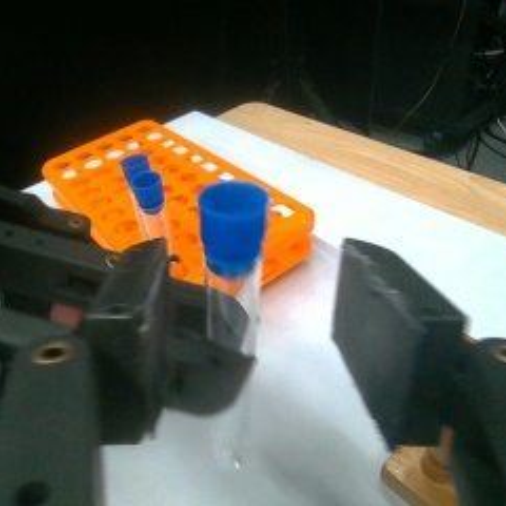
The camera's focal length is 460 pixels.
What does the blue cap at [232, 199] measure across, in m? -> The blue cap at [232, 199]: about 0.014 m.
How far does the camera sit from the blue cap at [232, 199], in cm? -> It's roughly 10.3 cm from the lens.
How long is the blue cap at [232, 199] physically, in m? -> I'd guess 0.021 m.
